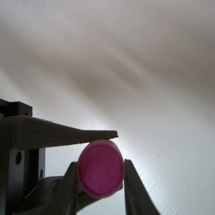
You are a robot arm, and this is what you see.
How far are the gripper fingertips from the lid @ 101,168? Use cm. 1.3 cm.
